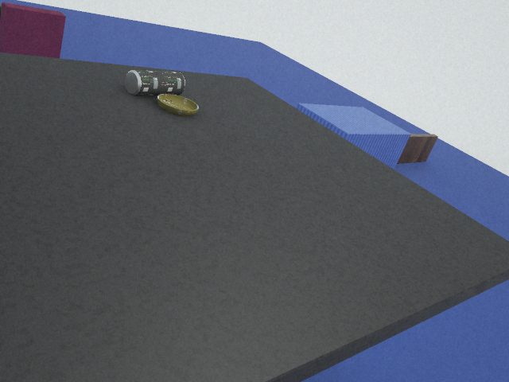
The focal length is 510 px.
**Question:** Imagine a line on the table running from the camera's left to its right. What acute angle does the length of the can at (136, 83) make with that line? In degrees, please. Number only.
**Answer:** 49

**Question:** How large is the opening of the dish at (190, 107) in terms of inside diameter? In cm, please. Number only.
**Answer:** 8.3

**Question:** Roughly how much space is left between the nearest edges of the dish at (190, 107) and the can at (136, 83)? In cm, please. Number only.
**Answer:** 1.2

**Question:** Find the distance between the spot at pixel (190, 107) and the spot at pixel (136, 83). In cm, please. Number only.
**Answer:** 12.7

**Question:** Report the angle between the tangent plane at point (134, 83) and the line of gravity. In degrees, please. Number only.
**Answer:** 0

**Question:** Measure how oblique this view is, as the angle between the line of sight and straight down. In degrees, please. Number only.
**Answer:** 65

